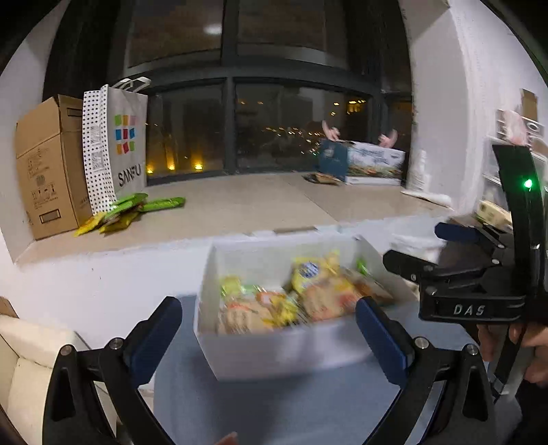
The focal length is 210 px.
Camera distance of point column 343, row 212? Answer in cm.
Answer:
46.2
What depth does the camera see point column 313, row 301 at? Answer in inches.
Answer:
10.9
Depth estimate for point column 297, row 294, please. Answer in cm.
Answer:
33.3
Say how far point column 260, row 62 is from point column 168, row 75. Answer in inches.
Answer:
14.3
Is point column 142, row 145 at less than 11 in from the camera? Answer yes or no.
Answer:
no
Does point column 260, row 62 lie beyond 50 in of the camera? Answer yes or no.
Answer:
no
